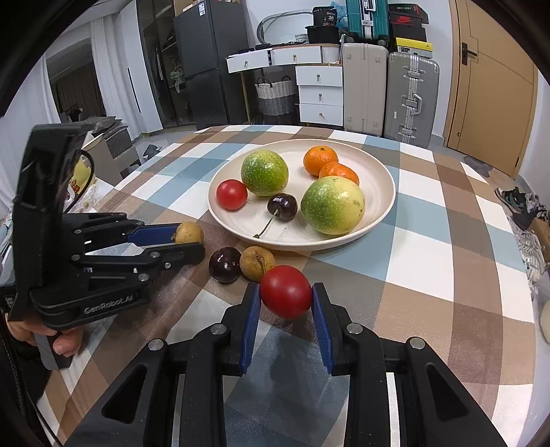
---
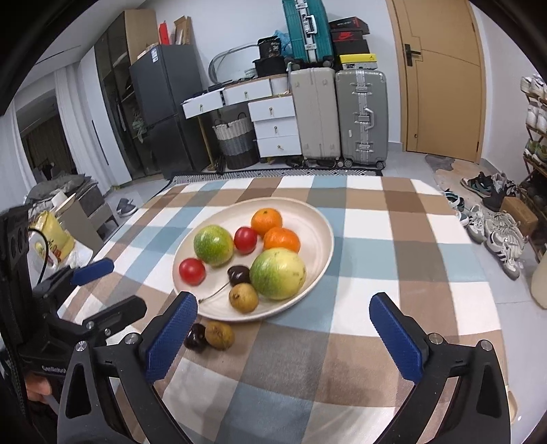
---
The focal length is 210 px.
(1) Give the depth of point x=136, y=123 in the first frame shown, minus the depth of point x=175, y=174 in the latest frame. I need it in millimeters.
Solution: 426 mm
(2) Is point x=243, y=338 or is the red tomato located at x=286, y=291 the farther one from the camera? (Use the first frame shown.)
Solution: the red tomato located at x=286, y=291
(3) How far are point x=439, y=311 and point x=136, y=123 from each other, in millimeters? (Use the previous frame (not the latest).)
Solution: 3865 mm
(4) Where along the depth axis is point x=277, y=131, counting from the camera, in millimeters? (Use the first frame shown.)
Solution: 383 mm
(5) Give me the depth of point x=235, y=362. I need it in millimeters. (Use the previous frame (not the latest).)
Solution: 65 mm
